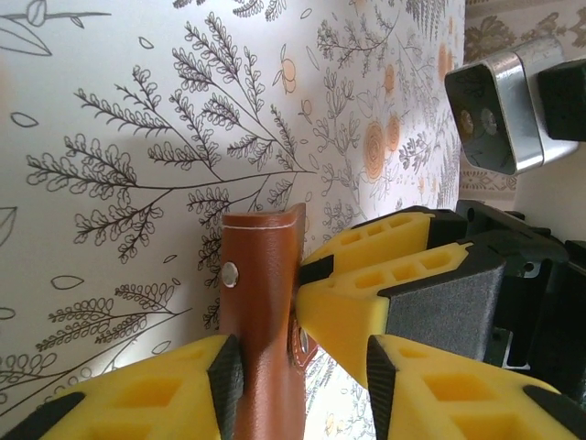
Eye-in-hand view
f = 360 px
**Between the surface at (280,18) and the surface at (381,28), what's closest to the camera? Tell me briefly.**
Going with the surface at (280,18).

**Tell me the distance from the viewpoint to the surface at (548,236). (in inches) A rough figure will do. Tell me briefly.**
5 in or so.

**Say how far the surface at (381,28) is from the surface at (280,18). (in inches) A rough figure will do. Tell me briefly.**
Looks like 5 in.

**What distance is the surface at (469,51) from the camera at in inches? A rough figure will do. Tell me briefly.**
Around 21 in.

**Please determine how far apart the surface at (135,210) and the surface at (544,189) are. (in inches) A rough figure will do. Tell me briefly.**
Around 6 in.

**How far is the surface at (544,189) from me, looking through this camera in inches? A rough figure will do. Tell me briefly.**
Around 6 in.

